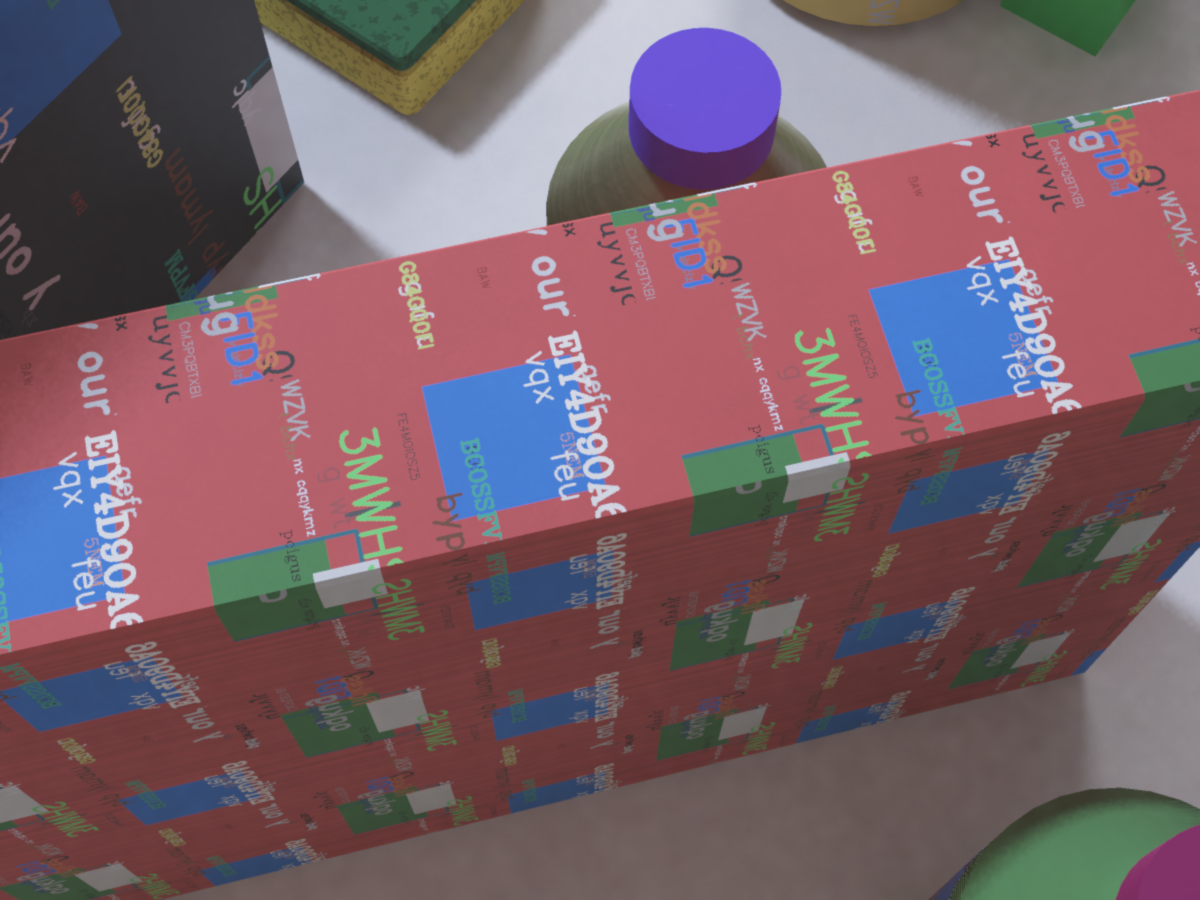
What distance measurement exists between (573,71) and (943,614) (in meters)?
0.23

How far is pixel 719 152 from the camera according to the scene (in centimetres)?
32.7

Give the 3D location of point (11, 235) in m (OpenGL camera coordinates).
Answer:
(-0.136, 0.050, -0.390)

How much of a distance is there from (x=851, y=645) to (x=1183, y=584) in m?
0.14

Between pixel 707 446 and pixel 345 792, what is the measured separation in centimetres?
14.4

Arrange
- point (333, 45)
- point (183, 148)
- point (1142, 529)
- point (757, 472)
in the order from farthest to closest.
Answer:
1. point (333, 45)
2. point (183, 148)
3. point (1142, 529)
4. point (757, 472)

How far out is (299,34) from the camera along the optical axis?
0.51 m

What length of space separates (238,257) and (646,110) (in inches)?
7.56

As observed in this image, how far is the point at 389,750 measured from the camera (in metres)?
0.34

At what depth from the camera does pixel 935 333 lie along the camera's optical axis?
27.0 centimetres

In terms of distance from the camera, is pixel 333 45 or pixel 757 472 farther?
pixel 333 45

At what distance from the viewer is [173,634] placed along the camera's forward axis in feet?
0.83

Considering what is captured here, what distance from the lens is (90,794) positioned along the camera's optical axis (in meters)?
0.32

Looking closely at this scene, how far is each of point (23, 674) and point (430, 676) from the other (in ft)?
0.25

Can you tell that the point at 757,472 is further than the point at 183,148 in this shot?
No

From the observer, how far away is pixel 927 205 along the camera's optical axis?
28.0cm

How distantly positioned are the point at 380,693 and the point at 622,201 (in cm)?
11.5

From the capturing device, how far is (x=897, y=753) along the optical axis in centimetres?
42.6

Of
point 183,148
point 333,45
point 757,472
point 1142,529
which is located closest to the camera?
point 757,472

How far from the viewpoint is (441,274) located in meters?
0.27

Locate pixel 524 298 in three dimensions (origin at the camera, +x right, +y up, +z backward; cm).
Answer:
(-1.2, 2.4, -27.2)

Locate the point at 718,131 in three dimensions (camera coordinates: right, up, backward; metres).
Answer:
(0.023, 0.062, -0.328)
